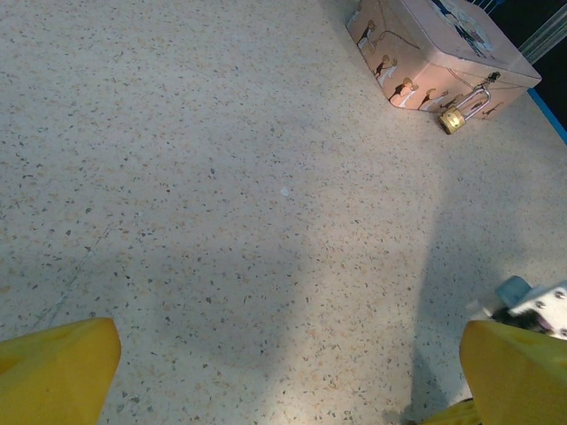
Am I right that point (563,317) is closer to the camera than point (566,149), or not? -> yes
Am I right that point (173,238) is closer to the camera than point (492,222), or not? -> yes
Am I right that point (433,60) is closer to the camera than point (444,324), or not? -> no
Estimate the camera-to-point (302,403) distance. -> roughly 216 mm
